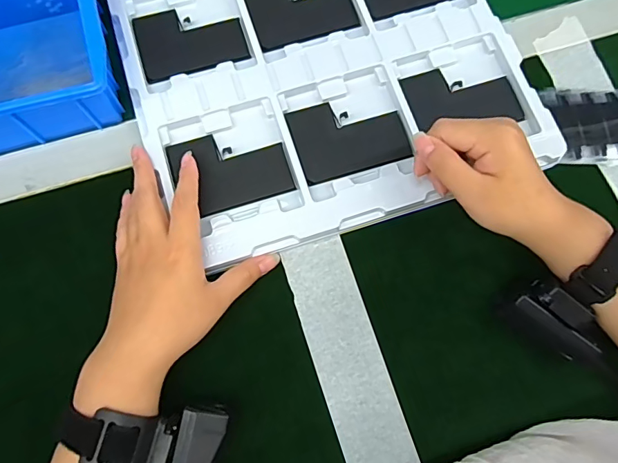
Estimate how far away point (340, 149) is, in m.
0.385
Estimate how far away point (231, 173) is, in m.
0.377
